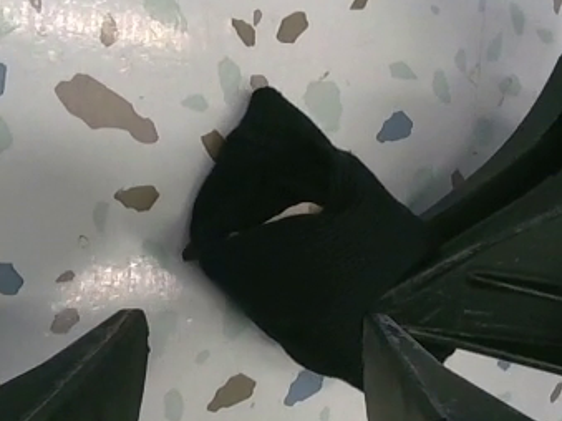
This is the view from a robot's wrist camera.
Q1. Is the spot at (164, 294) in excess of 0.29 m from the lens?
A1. No.

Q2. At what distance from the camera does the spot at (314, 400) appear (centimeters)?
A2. 24.2 cm, roughly.

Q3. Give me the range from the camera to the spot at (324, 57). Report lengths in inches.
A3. 8.7 in, roughly.

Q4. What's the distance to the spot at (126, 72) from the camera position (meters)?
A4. It's roughly 0.179 m from the lens.

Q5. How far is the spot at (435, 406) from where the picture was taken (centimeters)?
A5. Maybe 9.0 cm.

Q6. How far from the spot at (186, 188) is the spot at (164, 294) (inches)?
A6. My estimate is 1.3 in.

